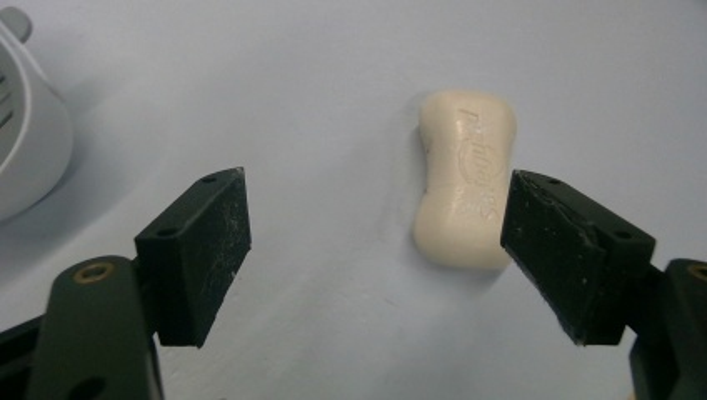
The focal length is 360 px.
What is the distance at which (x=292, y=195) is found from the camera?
0.191 m

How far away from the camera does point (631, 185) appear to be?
20.7 centimetres

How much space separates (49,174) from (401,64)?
0.190 metres

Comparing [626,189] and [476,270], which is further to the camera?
[626,189]

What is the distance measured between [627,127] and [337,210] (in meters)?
0.184

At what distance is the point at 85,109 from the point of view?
19.8 cm

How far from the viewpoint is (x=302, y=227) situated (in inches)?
7.32

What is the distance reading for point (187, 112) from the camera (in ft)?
0.662

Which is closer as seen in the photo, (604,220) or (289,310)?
(604,220)

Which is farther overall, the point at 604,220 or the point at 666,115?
the point at 666,115

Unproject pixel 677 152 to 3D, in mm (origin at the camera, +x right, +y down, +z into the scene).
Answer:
(195, -29, 216)

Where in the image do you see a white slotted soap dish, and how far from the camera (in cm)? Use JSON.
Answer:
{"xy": [25, 142], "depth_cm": 14.1}

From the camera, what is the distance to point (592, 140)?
8.43 inches

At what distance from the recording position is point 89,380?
0.049m

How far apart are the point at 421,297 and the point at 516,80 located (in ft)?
0.480

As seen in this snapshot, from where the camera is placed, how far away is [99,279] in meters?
0.067

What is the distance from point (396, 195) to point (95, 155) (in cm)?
16.1

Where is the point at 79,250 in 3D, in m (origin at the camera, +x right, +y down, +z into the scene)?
(-0.134, 0.025, 0.175)
